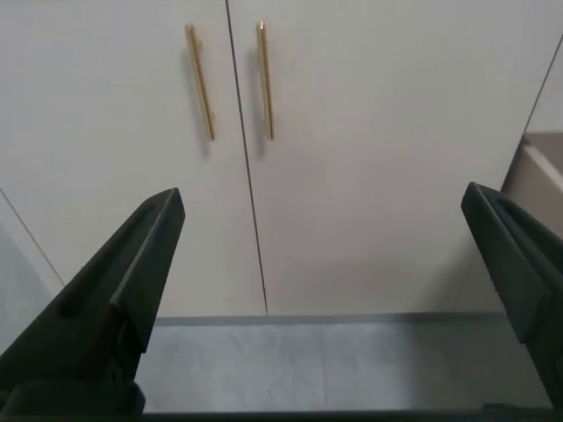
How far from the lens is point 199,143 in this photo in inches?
22.38

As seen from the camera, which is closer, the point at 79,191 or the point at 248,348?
the point at 79,191

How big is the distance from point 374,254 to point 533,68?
0.395 meters

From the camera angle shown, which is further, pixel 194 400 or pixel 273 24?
pixel 194 400

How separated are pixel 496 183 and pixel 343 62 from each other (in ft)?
1.097

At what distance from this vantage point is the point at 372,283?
781 millimetres

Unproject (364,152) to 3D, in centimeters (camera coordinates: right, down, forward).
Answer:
(12.6, -8.9, 57.6)

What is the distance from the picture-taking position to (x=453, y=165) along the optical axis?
1.931 feet

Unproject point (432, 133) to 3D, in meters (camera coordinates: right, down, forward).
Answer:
(0.223, -0.116, 0.552)

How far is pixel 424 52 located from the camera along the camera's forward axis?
1.564ft

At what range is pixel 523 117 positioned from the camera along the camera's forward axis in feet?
1.754

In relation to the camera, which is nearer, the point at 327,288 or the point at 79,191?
the point at 79,191

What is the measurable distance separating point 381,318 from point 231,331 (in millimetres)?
382

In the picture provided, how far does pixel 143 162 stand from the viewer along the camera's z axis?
59.0 centimetres

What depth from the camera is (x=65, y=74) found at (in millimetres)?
501

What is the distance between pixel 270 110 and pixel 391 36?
0.177 m

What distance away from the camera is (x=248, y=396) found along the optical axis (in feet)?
2.712
